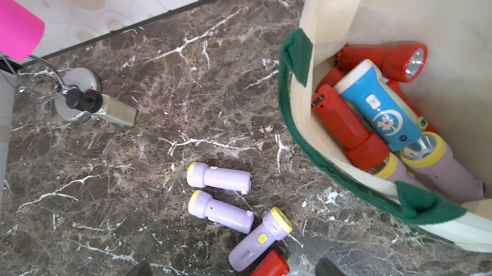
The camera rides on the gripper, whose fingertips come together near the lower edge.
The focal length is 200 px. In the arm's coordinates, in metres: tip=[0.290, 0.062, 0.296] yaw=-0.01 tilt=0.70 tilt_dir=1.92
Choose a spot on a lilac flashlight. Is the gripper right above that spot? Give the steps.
Lilac flashlight: pixel (274, 227)
Spot straight below the gripper: (276, 219)
Offset right in the picture ≈ -0.003 m
Offset up in the picture ≈ -0.012 m
Picture right, in the arm's axes = (cos(yaw), sin(yaw)) = (cos(-0.01), sin(-0.01)) = (1.000, -0.010)
Picture up, in the arm's axes = (-sin(yaw), cos(yaw)) = (0.010, 1.000)
Move = offset right × picture right + offset up × picture up = -0.003 × (1.000, -0.010) + (-0.012) × (0.010, 1.000) = (-0.003, -0.012) m
Goal = tip + move = (0.290, 0.062) + (-0.003, -0.012) = (0.287, 0.050) m
Length of the move = √((-0.003)² + (-0.012)²) = 0.012 m
Lined up (within 0.02 m)? 0.012 < 0.02, so yes
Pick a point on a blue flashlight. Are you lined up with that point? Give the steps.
Blue flashlight: pixel (362, 89)
Spot straight below the gripper: (276, 219)
Offset right in the picture ≈ 0.118 m
Offset up in the picture ≈ 0.161 m
Picture right, in the arm's axes = (cos(yaw), sin(yaw)) = (cos(-0.01), sin(-0.01)) = (1.000, -0.010)
Picture up, in the arm's axes = (-sin(yaw), cos(yaw)) = (0.010, 1.000)
Move = offset right × picture right + offset up × picture up = 0.118 × (1.000, -0.010) + 0.161 × (0.010, 1.000) = (0.120, 0.160) m
Goal = tip + move = (0.290, 0.062) + (0.120, 0.160) = (0.410, 0.222) m
Length of the move = √(0.120² + 0.160²) = 0.200 m
Lined up (within 0.02 m)? 0.200 ≥ 0.02, so no
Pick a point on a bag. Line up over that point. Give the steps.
Bag: pixel (459, 17)
Spot straight below the gripper: (276, 219)
Offset right in the picture ≈ 0.215 m
Offset up in the picture ≈ 0.219 m
Picture right, in the arm's axes = (cos(yaw), sin(yaw)) = (cos(-0.01), sin(-0.01)) = (1.000, -0.010)
Picture up, in the arm's axes = (-sin(yaw), cos(yaw)) = (0.010, 1.000)
Move = offset right × picture right + offset up × picture up = 0.215 × (1.000, -0.010) + 0.219 × (0.010, 1.000) = (0.217, 0.217) m
Goal = tip + move = (0.290, 0.062) + (0.217, 0.217) = (0.507, 0.279) m
Length of the move = √(0.217² + 0.217²) = 0.307 m
Already lined up (within 0.02 m)? 0.307 ≥ 0.02, so no
